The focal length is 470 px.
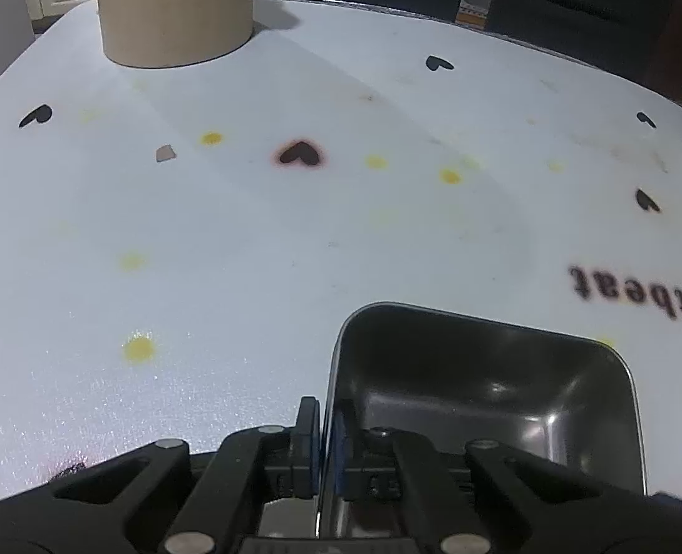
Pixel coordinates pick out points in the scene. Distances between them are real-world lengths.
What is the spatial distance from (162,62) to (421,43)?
0.876 feet

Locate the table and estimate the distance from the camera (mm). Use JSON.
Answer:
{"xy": [267, 251], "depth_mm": 269}

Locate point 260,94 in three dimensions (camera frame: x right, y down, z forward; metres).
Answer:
(-0.065, -0.152, 0.362)

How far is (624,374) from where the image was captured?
17.5 cm

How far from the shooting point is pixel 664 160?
0.406 metres

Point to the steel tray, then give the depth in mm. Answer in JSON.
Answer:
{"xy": [486, 395], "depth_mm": 205}

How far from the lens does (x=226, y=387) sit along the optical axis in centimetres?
21.9

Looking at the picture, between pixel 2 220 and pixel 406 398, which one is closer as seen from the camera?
pixel 406 398

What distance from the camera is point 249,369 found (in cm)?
22.6

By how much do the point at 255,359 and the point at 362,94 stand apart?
0.829 ft

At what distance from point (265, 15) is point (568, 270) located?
408 millimetres

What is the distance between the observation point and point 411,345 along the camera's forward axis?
19.0 centimetres

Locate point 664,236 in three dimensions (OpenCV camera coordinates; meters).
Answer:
(0.278, -0.038, 0.331)

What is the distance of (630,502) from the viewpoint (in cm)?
6.5

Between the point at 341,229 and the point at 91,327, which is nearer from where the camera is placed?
the point at 91,327

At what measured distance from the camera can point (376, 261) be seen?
27.5 cm

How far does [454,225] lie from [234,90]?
0.213m

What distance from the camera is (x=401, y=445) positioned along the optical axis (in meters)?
0.104

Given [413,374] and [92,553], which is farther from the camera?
[413,374]
